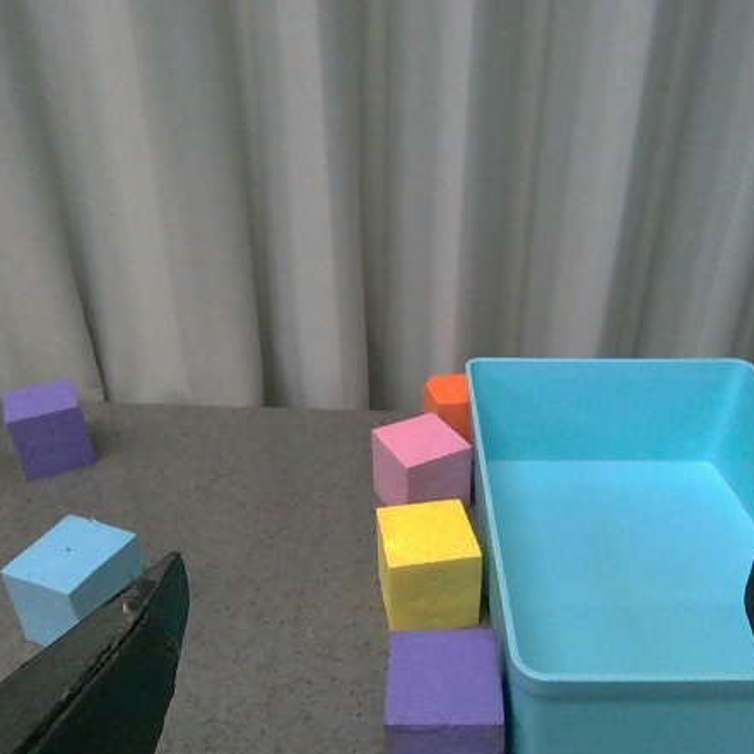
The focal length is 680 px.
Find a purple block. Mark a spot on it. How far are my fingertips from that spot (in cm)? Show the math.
Where the fingertips would meet: at (451, 571), depth ≈ 10.0 cm
Purple block: at (443, 691), depth ≈ 34.5 cm
Ahead = object depth - fingertip depth = 34.5 - 10.0 = 24.5 cm
Right of the fingertips ≈ 1.6 cm
Down from the fingertips ≈ 11.6 cm
Straight-line distance = sqrt(ahead^2 + right^2 + down^2) = sqrt(24.5^2 + 1.6^2 + 11.6^2) = 27.2 cm
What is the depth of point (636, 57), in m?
0.542
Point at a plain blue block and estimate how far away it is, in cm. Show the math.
Position in the image: (82, 559)
Edges: (17, 611), (124, 530)
Apparent size = sqrt((124 - 17)^2 + (611 - 530)^2) = 134 px
Actual size ≈ 8.1 cm
Distance from the camera = focal length * actual size / apparent size = 680 * 8.1 / 134 = 41.1 cm
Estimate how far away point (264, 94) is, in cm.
59.5
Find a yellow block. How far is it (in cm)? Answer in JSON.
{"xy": [428, 551], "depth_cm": 42.9}
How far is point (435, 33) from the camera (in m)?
0.564
